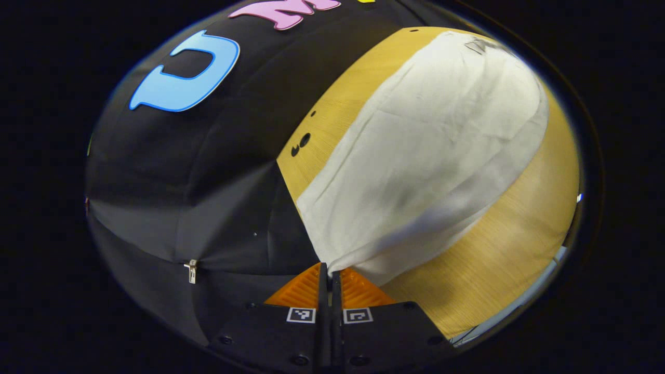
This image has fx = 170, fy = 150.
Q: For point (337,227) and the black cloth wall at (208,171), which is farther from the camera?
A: the black cloth wall at (208,171)
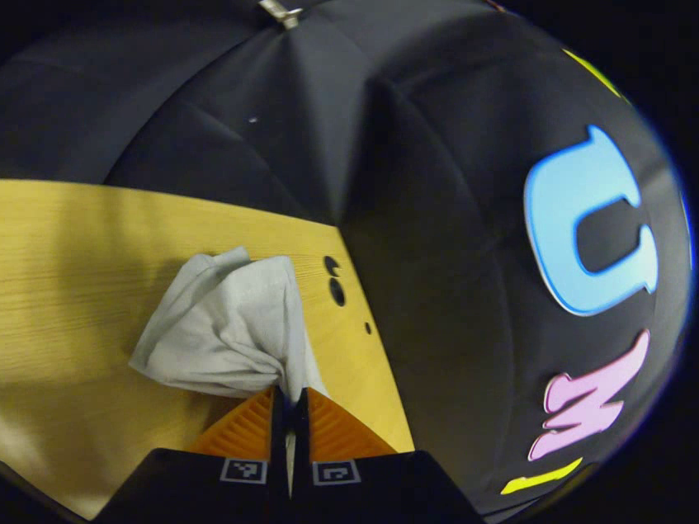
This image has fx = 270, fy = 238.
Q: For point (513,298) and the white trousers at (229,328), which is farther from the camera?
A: point (513,298)
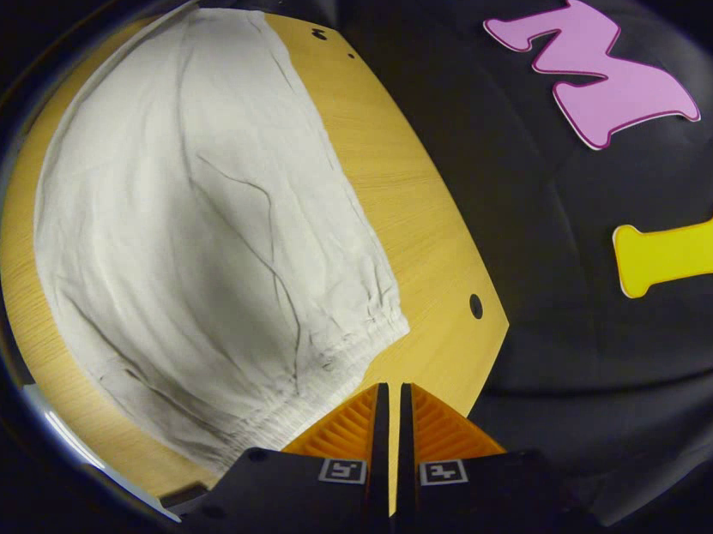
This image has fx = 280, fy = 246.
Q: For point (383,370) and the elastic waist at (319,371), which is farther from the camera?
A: point (383,370)
